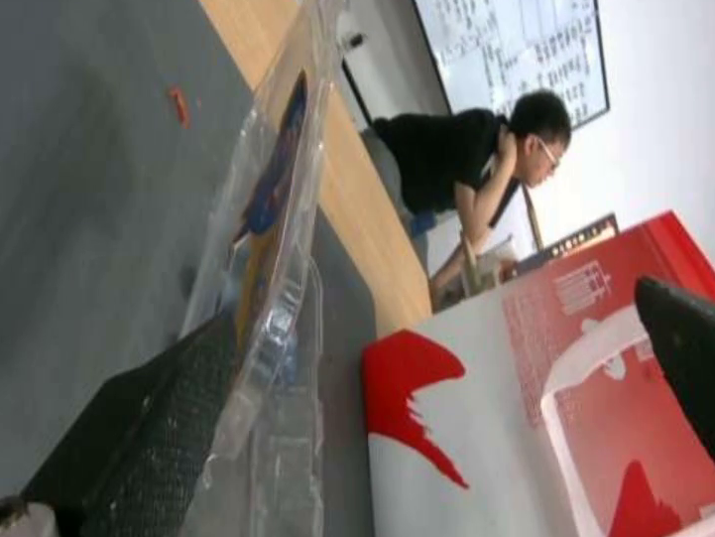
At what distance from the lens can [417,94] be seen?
3.094 metres

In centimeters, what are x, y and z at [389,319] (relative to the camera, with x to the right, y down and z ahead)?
(4.0, 4.7, 59.8)

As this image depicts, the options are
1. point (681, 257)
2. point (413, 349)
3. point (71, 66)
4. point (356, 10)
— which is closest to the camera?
point (71, 66)

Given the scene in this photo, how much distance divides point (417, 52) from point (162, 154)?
2.856 m

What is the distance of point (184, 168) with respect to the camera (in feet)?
0.962

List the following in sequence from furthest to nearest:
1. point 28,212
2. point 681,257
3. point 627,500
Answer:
1. point 681,257
2. point 627,500
3. point 28,212

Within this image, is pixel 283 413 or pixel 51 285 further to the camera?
pixel 283 413

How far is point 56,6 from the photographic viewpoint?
235 mm

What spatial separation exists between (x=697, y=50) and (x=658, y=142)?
463 millimetres

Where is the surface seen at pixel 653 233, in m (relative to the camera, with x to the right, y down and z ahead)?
(0.236, -0.021, 0.369)

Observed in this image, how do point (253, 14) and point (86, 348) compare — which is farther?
point (253, 14)

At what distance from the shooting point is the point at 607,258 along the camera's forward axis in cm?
37.9

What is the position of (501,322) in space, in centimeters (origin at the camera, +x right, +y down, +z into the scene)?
(12.2, 3.4, 40.0)

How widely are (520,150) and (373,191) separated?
4.062ft

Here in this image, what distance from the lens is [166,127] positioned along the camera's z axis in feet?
0.945

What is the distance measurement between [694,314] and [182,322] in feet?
0.738

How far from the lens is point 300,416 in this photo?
0.995 ft

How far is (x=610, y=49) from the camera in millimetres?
2670

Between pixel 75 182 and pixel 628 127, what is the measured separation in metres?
3.325

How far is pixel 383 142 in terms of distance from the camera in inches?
79.06

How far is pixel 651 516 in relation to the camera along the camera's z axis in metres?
0.278

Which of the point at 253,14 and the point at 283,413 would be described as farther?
the point at 253,14

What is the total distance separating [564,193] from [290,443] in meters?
3.268
